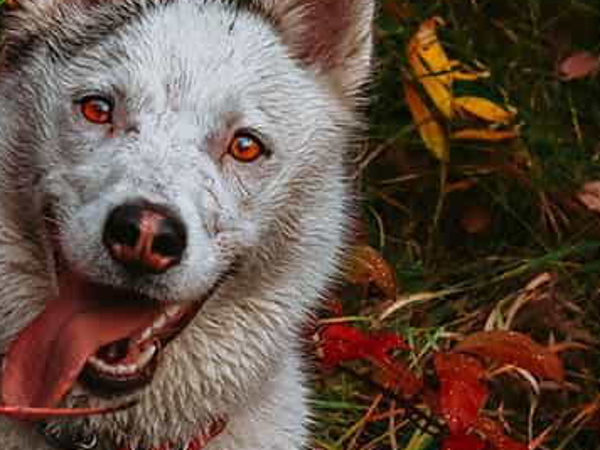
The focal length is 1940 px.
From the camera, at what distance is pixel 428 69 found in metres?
3.80

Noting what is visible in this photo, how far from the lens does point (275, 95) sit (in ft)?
8.84

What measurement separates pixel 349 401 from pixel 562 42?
1202 millimetres

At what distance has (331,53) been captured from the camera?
9.54 ft

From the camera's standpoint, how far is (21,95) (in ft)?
8.84

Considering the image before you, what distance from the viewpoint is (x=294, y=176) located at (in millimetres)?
2667

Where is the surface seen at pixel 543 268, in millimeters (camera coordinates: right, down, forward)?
(491, 90, 3950)

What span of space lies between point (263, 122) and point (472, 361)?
460mm

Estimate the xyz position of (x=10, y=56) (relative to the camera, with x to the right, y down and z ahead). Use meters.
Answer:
(-0.42, -0.25, 2.83)

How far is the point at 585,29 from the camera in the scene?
4.47 metres

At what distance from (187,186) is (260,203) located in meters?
0.17

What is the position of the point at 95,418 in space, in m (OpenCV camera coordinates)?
(-0.27, 0.25, 2.49)

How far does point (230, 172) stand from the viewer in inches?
100

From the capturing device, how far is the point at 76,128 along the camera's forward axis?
2.55 metres

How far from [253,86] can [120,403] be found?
0.48 metres

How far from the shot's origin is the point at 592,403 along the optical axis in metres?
3.69

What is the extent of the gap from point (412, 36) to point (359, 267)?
3.63 feet
